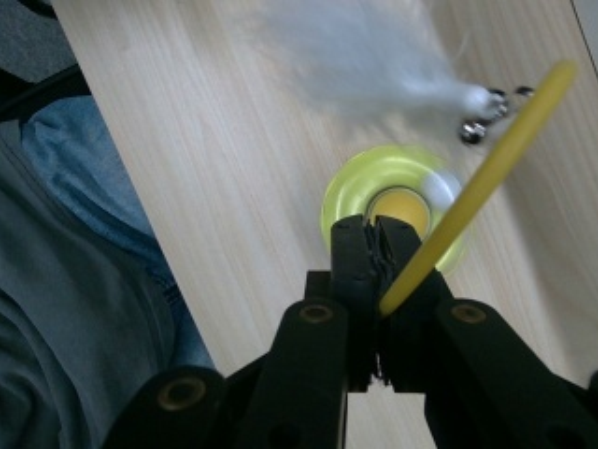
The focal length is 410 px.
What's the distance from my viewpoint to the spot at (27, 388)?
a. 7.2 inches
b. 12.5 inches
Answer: b. 12.5 inches
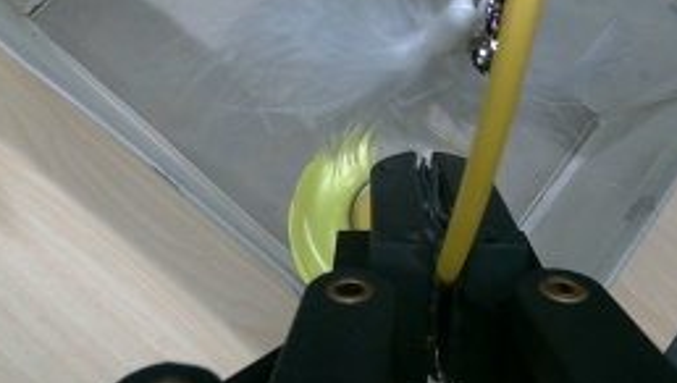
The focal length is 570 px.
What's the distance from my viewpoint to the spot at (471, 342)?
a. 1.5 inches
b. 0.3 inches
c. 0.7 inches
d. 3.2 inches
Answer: d. 3.2 inches
